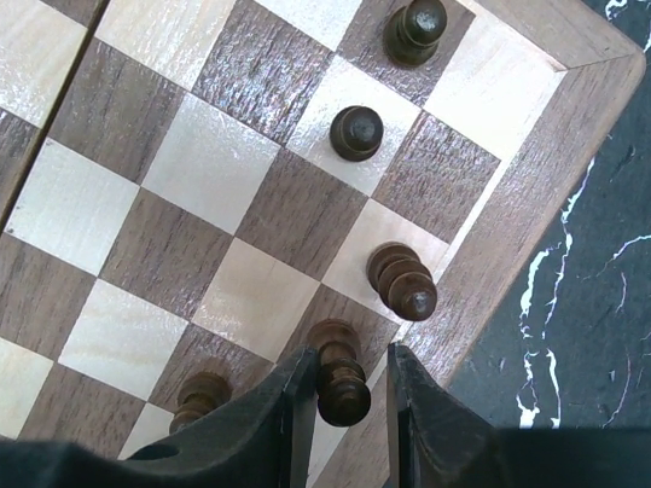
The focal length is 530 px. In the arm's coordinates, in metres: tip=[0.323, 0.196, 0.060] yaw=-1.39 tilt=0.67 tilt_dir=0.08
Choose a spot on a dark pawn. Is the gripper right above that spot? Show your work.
Dark pawn: pixel (355, 129)
Going straight down, the gripper lands at: (348, 357)
Error right in the picture ~ 0.002 m
Error up in the picture ~ 0.062 m
Picture right, in the arm's axes = (cos(yaw), sin(yaw)) = (cos(-1.39), sin(-1.39)) = (0.180, -0.984)
Picture up, in the arm's axes = (-sin(yaw), cos(yaw)) = (0.984, 0.180)
Move = error right * picture right + error up * picture up = 0.002 * (0.180, -0.984) + 0.062 * (0.984, 0.180) = (0.061, 0.009) m
New position = tip + move = (0.323, 0.196) + (0.061, 0.009) = (0.384, 0.205) m
Length of the move = sqrt(0.061**2 + 0.009**2) = 0.062 m
Lined up (within 0.02 m)? 0.062 >= 0.02, so no
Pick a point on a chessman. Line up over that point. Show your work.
Chessman: pixel (399, 274)
Going straight down, the gripper lands at: (348, 357)
Error right in the picture ~ 0.014 m
Error up in the picture ~ 0.024 m
Picture right, in the arm's axes = (cos(yaw), sin(yaw)) = (cos(-1.39), sin(-1.39)) = (0.180, -0.984)
Picture up, in the arm's axes = (-sin(yaw), cos(yaw)) = (0.984, 0.180)
Move = error right * picture right + error up * picture up = 0.014 * (0.180, -0.984) + 0.024 * (0.984, 0.180) = (0.026, -0.009) m
New position = tip + move = (0.323, 0.196) + (0.026, -0.009) = (0.349, 0.187) m
Length of the move = sqrt(0.026**2 + (-0.009)**2) = 0.028 m
Lined up before moving (within 0.02 m)? 0.028 >= 0.02, so no
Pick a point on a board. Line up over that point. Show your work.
Board: pixel (125, 242)
Going straight down, the gripper lands at: (348, 357)
Error right in the picture ~ -0.065 m
Error up in the picture ~ 0.032 m
Picture right, in the arm's axes = (cos(yaw), sin(yaw)) = (cos(-1.39), sin(-1.39)) = (0.180, -0.984)
Picture up, in the arm's axes = (-sin(yaw), cos(yaw)) = (0.984, 0.180)
Move = error right * picture right + error up * picture up = -0.065 * (0.180, -0.984) + 0.032 * (0.984, 0.180) = (0.020, 0.070) m
New position = tip + move = (0.323, 0.196) + (0.020, 0.070) = (0.343, 0.266) m
Length of the move = sqrt(0.020**2 + 0.070**2) = 0.073 m
Lined up before moving (within 0.02 m)? 0.073 >= 0.02, so no
